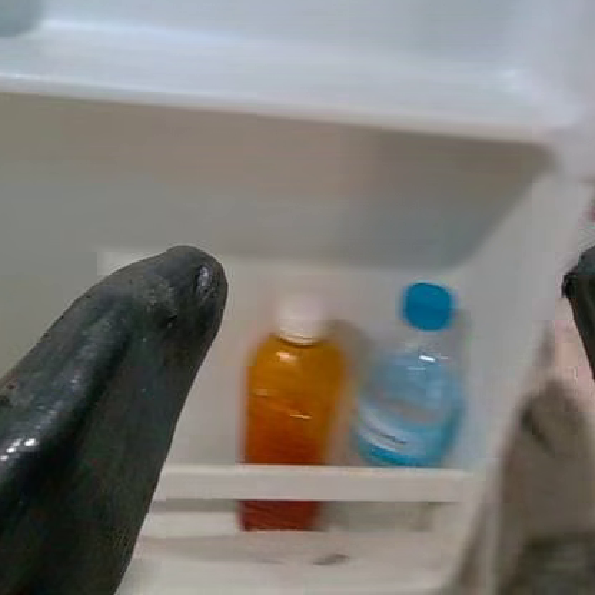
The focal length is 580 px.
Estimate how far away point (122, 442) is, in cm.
6.9
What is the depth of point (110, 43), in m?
0.254
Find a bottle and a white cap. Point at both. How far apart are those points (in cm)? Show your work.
Bottle: pixel (411, 401), depth ≈ 32.5 cm
White cap: pixel (302, 322), depth ≈ 31.2 cm
Difference in the image plane ≈ 7.6 cm
Depth difference = 32.5 − 31.2 = 1.3 cm
Total distance = √(difference in the image plane² + depth difference²) = √(7.6² + 1.3²) = 7.7 cm
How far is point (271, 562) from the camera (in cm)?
36.3
